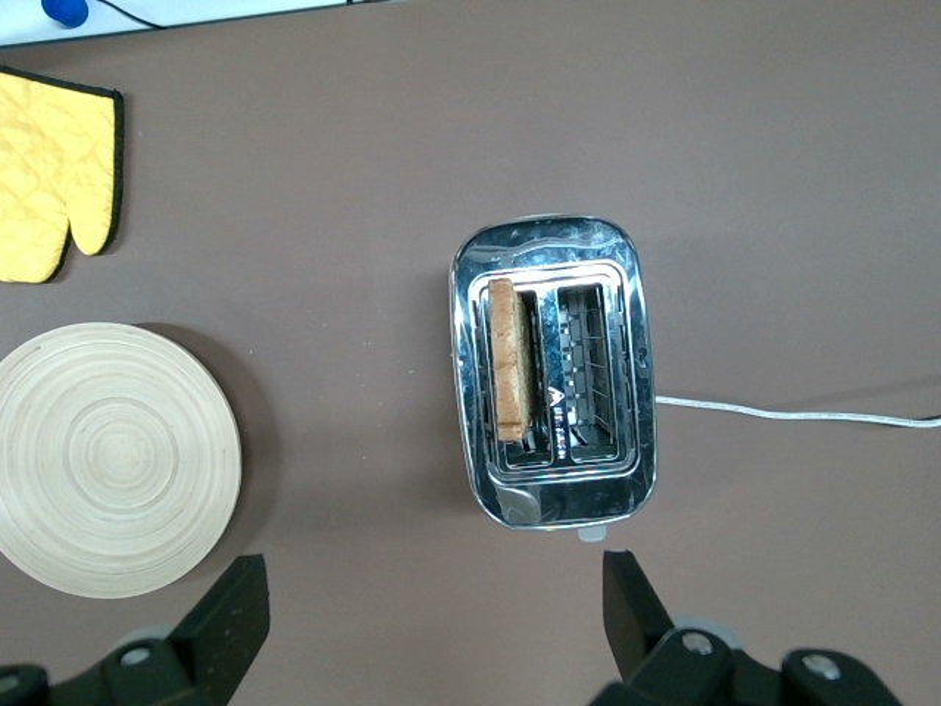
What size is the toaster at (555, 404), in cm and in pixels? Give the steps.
Real size: about 24.6 cm
Edges: (539, 216), (567, 527)
Apparent size = sqrt((567 - 539)^2 + (527 - 216)^2) = 312 px
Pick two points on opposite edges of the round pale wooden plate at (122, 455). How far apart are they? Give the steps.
Real size: about 29.6 cm
Edges: (120, 325), (120, 596)
Apparent size = 596 - 325 = 271 px
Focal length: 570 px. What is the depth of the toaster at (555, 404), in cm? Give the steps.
Distance = focal length * real size / apparent size = 570 * 24.6 / 312 = 44.9 cm
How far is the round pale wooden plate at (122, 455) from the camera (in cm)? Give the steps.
Distance = focal length * real size / apparent size = 570 * 29.6 / 271 = 62.3 cm
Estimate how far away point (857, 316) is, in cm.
61.0
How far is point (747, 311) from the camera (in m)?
0.61
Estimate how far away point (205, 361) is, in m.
0.64
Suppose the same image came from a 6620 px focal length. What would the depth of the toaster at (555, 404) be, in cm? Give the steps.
Distance = focal length * real size / apparent size = 6620 * 24.6 / 312 = 522.0 cm
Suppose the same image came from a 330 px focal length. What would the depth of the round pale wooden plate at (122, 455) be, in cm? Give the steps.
Distance = focal length * real size / apparent size = 330 * 29.6 / 271 = 36.0 cm
